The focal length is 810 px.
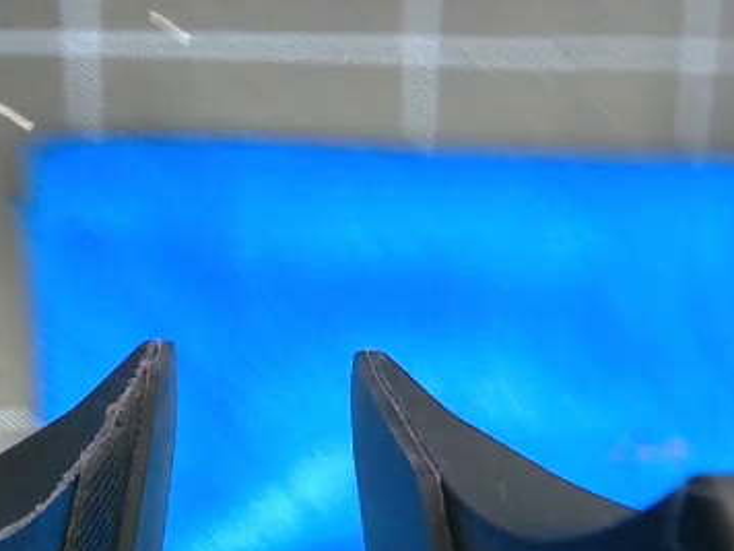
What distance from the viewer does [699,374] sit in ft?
1.03

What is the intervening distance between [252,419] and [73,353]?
61 mm

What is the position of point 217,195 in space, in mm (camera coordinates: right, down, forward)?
(-45, -24, 240)

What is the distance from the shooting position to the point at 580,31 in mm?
281

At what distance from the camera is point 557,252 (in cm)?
28.5

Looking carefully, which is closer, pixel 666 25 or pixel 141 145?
pixel 141 145

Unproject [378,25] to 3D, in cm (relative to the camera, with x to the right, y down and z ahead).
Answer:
(0.3, -7.8, 25.2)

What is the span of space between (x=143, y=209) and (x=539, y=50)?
14.2 centimetres

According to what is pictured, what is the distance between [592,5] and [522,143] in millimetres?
52

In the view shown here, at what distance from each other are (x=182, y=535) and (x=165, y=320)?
7.2 cm

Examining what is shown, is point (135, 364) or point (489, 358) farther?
point (489, 358)

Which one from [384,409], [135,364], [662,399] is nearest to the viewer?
[384,409]

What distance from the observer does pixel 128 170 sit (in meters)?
0.23

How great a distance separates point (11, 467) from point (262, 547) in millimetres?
196

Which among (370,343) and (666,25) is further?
(666,25)

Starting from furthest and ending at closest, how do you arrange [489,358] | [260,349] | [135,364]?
[489,358]
[260,349]
[135,364]

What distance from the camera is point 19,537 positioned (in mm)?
58

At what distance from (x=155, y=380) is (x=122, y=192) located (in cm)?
12.0

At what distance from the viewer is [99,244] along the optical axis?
0.23 m

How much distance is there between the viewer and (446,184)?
0.27 metres

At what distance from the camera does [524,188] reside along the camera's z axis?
0.913 ft

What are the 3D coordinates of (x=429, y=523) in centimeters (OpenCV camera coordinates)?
(0.6, 2.3, 7.8)

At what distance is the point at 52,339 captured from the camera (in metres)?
0.23
